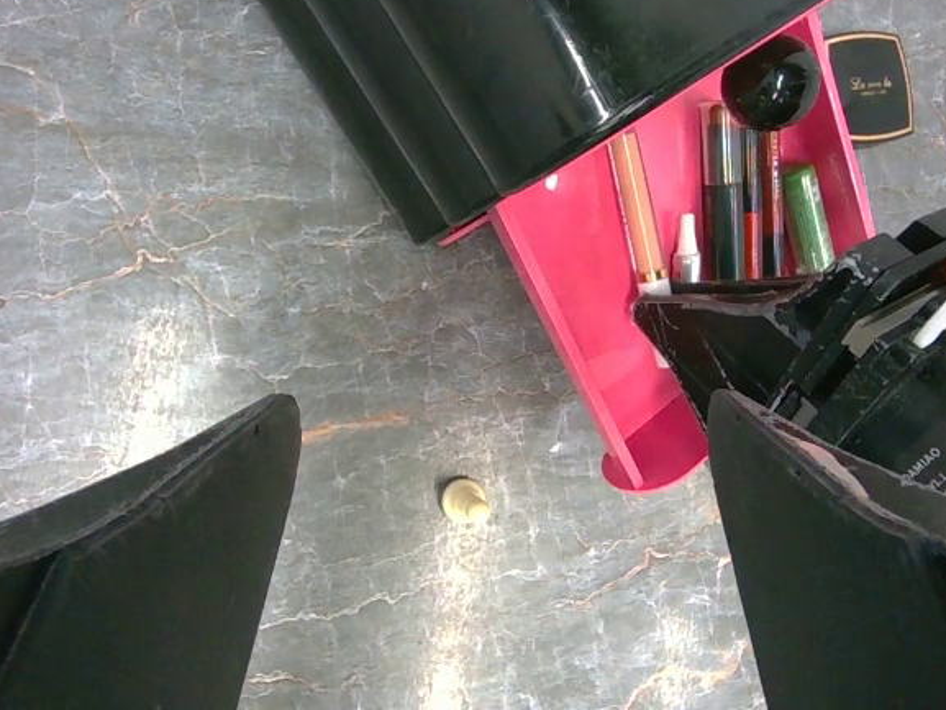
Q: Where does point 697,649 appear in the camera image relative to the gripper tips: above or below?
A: Point 697,649 appears below the gripper tips in the camera image.
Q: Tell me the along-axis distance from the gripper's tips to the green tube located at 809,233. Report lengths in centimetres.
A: 16.8 centimetres more.
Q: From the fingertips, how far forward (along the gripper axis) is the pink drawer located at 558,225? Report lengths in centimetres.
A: Around 13.7 centimetres forward.
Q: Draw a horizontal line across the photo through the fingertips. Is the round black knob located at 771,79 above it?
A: Yes.
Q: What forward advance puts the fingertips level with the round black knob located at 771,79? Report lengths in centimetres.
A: 11.7 centimetres.
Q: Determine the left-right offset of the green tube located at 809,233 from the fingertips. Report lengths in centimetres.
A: Best guess: 14.8 centimetres right.
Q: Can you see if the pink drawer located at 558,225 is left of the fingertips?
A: no
